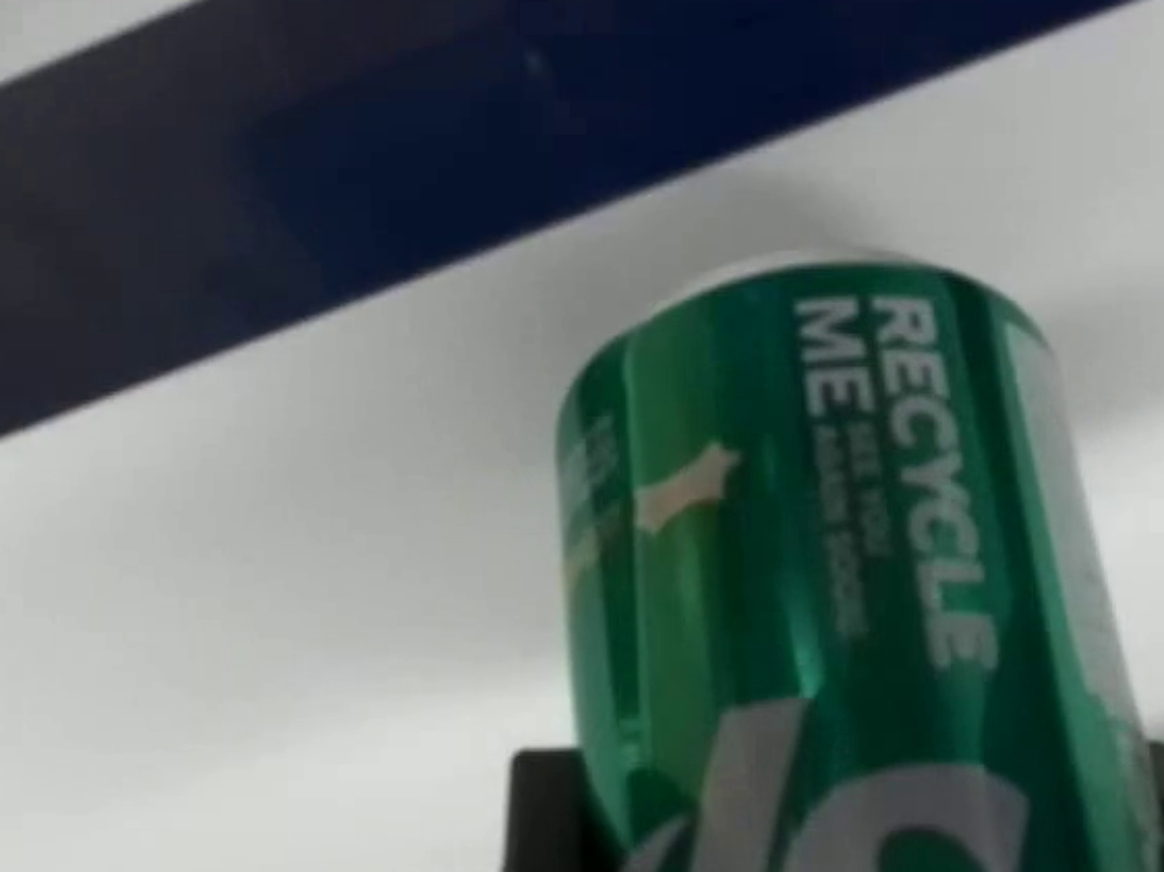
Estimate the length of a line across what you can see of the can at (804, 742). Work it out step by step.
True span ≈ 5.2 cm
Endpoints: (592, 790), (1125, 670)
Apparent span = sqrt((1125 - 592)^2 + (790 - 670)^2) = 546 px
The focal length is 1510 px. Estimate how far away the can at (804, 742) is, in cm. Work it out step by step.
Distance = focal length * true span / apparent span = 1510 * 5.2 / 546 = 14.4 cm
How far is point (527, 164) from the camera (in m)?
0.20
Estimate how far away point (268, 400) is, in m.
0.21
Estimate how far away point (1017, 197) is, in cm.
21.0
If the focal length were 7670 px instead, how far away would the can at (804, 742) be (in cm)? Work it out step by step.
Distance = focal length * true span / apparent span = 7670 * 5.2 / 546 = 73.0 cm
